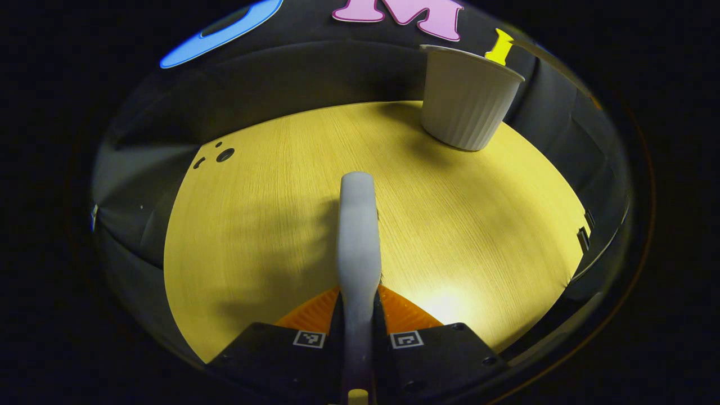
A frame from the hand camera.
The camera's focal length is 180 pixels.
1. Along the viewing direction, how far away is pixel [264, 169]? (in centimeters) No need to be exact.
27 cm.
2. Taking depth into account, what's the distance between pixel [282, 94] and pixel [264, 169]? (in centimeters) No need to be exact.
22 cm.
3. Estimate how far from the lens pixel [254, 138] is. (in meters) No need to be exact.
0.33 m.
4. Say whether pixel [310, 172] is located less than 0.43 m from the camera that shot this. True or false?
True.
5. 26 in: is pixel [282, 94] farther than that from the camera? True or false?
False.
